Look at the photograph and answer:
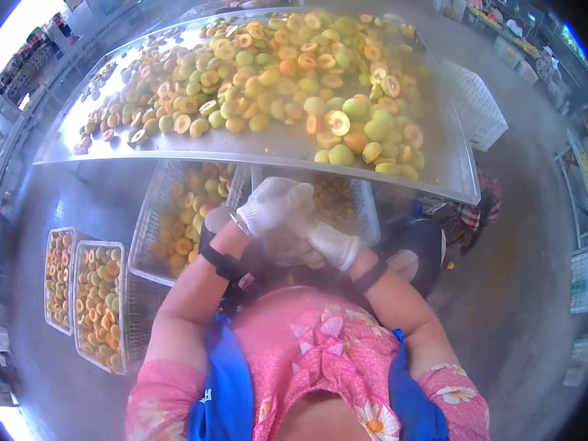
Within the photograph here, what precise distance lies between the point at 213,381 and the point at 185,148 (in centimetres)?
58.8

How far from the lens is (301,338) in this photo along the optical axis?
253 millimetres

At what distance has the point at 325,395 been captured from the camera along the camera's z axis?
0.180 metres

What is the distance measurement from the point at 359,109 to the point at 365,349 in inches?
21.06

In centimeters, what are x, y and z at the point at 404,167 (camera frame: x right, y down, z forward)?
(26.6, -12.8, 48.5)

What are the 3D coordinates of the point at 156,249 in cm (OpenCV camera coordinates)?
(-51.3, 10.6, 72.8)

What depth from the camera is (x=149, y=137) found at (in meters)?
0.614

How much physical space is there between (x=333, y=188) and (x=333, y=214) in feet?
0.443

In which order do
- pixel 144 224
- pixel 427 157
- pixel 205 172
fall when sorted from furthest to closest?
pixel 205 172 → pixel 144 224 → pixel 427 157

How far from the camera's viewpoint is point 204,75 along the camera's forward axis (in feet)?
1.932

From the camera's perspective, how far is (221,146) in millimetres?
567

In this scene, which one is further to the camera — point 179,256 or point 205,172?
point 205,172

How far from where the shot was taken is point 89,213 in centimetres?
98.1

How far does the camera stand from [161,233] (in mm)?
740

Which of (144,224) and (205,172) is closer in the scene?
(144,224)

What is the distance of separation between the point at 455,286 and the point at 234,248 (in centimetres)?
96.8

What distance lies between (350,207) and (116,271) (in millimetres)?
916

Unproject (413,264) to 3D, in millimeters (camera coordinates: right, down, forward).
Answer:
(227, 81, 378)

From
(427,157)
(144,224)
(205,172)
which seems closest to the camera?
(427,157)

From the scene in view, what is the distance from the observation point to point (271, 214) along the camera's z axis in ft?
1.185

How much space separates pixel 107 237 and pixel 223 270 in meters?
1.164

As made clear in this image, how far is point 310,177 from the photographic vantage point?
89.2 cm
